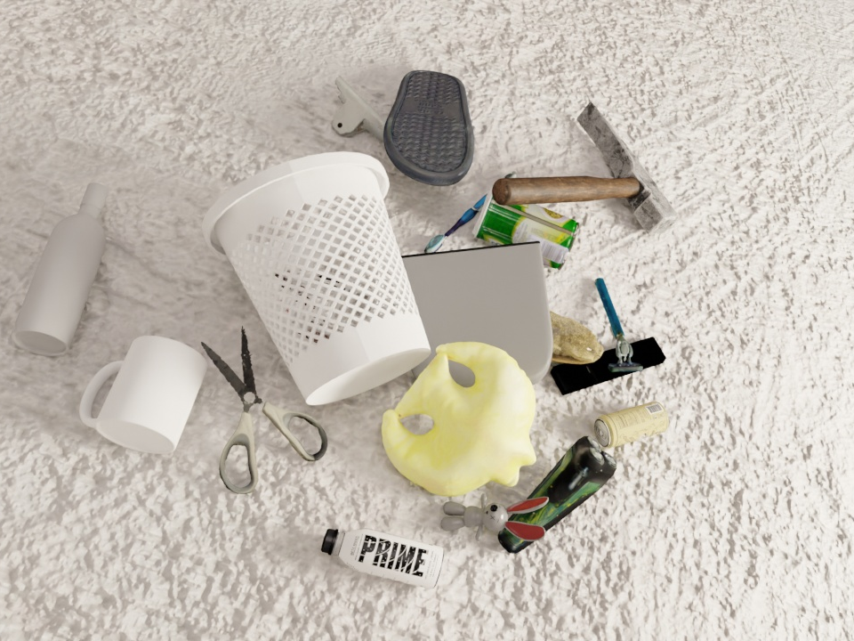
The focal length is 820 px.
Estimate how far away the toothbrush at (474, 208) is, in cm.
104.7
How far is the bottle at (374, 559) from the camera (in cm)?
79.1
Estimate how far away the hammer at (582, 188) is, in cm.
104.6
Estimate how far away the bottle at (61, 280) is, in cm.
84.4
